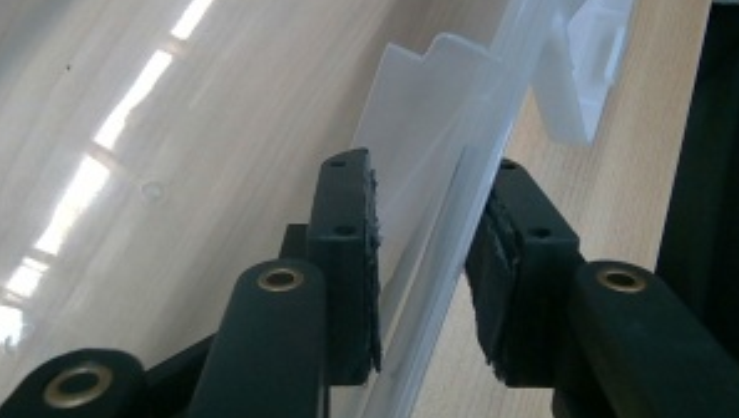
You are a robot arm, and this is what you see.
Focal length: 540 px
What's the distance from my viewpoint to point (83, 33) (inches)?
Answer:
From the lens, point (83, 33) is about 7 in away.
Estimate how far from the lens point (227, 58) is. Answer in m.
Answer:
In this image, the depth of point (227, 58) is roughly 0.19 m.
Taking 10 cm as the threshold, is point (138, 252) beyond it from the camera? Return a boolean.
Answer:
True
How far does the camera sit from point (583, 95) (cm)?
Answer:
The camera sees point (583, 95) at a depth of 12 cm.
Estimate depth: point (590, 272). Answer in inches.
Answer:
Measured from the camera, point (590, 272) is 3 in away.
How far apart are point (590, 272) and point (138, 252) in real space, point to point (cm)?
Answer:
As the crow flies, point (590, 272) to point (138, 252) is 14 cm.
